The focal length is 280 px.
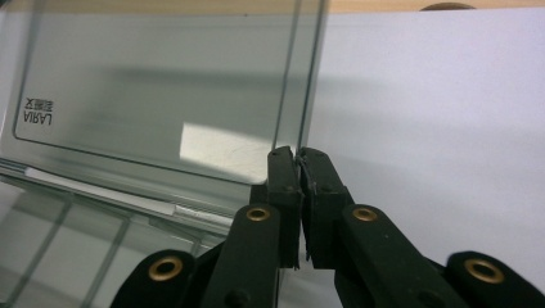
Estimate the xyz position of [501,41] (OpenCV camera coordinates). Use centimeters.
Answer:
(12.8, -6.2, 15.5)

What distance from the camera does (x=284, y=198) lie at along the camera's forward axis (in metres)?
0.076

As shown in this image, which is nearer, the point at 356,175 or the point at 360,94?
the point at 356,175

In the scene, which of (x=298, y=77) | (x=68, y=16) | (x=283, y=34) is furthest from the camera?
(x=68, y=16)

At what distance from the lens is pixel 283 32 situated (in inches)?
7.87

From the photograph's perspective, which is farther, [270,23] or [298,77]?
[270,23]

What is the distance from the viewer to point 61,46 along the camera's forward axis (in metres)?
0.266

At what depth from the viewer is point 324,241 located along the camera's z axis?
0.248ft

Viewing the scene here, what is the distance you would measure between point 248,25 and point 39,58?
212 millimetres

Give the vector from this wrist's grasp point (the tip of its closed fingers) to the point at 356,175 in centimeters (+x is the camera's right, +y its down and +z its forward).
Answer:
(3.4, 0.4, 2.9)

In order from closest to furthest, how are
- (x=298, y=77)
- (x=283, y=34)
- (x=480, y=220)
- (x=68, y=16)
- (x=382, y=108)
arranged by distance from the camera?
(x=480, y=220), (x=382, y=108), (x=298, y=77), (x=283, y=34), (x=68, y=16)

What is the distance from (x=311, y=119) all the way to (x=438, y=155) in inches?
2.66

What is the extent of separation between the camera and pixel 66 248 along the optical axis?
162 mm

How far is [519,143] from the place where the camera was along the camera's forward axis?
0.129 meters

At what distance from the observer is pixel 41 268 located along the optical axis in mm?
160

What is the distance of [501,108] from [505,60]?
0.103 ft

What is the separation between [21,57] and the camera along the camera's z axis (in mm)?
275

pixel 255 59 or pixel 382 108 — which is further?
pixel 255 59

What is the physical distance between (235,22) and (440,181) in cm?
18.0

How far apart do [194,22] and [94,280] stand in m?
0.197

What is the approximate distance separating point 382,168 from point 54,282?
0.188m

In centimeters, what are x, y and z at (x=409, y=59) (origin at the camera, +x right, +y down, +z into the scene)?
(8.1, -5.6, 16.4)

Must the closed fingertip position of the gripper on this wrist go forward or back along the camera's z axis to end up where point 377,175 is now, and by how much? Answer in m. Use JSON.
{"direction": "forward", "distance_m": 0.026}

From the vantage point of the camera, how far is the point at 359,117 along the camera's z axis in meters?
0.156

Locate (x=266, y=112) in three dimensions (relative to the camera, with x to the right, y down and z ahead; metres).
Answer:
(-0.003, -0.026, 0.174)

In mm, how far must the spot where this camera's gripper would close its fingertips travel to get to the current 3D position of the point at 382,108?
74

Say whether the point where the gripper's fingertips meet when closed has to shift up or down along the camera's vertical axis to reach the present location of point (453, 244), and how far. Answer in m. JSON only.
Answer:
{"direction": "down", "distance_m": 0.032}
